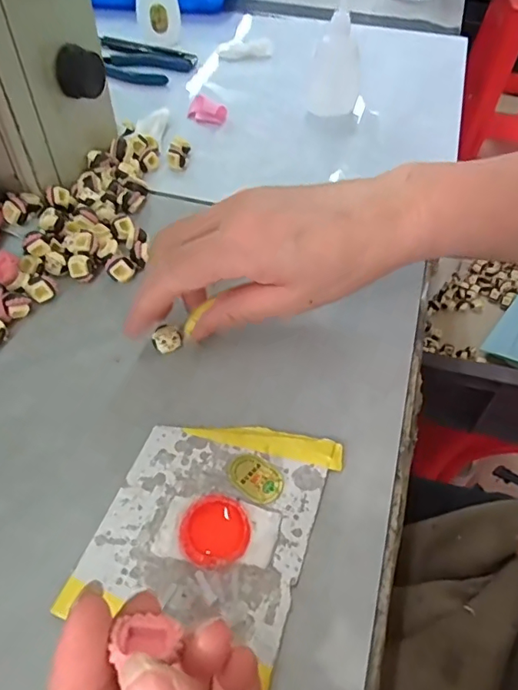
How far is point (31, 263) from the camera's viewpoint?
32.0 centimetres

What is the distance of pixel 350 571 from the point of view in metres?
0.218

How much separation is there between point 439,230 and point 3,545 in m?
0.246

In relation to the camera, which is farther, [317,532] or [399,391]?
[399,391]

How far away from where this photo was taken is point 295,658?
19.7 centimetres

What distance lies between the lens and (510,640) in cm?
29.3

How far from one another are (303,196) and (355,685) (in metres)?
0.210

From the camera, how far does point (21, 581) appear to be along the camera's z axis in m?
0.211

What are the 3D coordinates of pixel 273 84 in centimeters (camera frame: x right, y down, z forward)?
(1.5, -26.6, 51.8)

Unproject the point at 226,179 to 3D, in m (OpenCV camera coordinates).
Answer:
(-0.026, -0.130, 0.400)

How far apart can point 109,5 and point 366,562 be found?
0.647m

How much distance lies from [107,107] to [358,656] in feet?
1.305

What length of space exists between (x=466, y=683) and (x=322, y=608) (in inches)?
5.48

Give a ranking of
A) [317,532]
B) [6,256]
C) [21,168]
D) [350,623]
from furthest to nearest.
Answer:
[21,168] → [6,256] → [317,532] → [350,623]

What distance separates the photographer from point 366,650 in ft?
0.658

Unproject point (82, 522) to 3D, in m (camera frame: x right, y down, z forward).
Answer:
(-0.079, 0.080, 0.229)

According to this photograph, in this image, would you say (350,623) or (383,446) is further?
(383,446)

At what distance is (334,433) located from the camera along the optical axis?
260 millimetres

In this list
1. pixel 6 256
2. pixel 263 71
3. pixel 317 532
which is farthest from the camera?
pixel 263 71

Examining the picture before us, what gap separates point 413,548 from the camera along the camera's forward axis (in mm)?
348

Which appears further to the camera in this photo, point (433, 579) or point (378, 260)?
point (433, 579)

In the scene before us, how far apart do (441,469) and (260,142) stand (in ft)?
1.869

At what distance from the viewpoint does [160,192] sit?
389 millimetres
